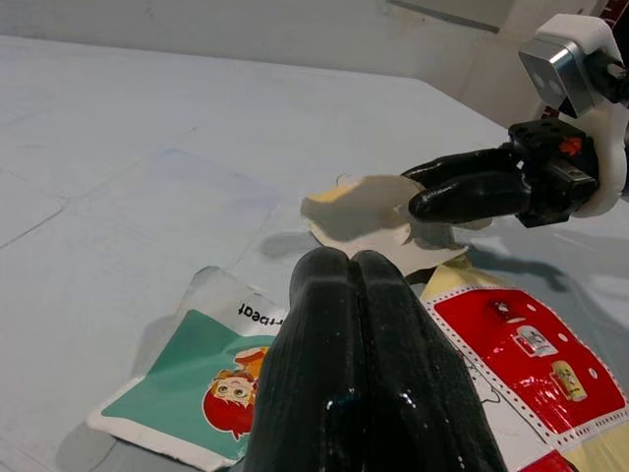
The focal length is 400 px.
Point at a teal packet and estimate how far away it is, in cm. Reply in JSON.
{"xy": [188, 388], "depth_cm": 14.5}
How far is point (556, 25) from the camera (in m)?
0.208
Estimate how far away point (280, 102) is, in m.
0.492
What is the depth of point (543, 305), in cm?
23.4
